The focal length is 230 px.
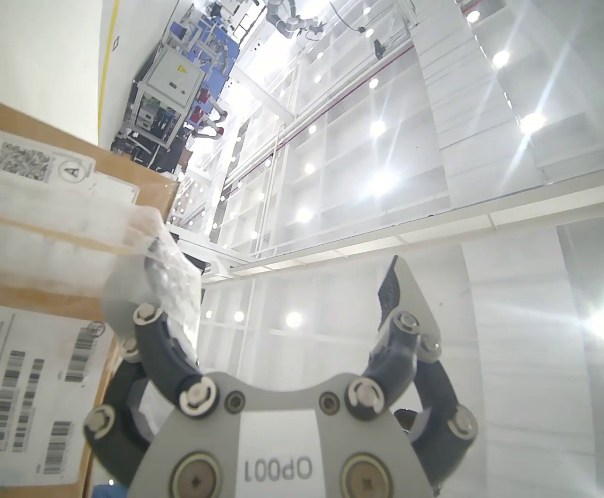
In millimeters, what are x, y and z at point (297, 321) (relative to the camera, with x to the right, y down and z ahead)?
(331, 2445, 7173)

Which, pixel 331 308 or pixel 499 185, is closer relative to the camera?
pixel 499 185

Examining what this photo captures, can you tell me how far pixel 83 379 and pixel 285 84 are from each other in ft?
34.069

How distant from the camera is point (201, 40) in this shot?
182.87 inches

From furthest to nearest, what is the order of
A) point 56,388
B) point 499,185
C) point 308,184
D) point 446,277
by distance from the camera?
point 308,184
point 446,277
point 499,185
point 56,388

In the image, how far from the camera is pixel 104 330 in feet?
0.467

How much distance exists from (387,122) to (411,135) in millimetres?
874

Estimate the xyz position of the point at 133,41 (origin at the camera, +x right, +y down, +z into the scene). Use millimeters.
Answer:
(-1805, -2393, 2433)

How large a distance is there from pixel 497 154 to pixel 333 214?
415.3 cm

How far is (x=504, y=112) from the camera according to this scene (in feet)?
12.991

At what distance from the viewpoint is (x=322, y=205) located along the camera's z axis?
24.642ft

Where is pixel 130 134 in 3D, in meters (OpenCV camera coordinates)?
(-3.238, -2.296, 4.518)

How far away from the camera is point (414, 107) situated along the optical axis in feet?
19.567

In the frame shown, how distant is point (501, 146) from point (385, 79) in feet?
13.585

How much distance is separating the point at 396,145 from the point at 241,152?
5.934m

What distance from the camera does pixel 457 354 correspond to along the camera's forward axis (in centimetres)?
521.8

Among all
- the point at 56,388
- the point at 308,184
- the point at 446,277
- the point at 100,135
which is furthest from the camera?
the point at 308,184

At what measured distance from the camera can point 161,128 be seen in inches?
169.99

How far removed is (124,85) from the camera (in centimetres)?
298.1

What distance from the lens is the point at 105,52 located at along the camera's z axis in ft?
6.263

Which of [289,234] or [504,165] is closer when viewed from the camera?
[504,165]

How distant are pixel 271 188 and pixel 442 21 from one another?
6.472m
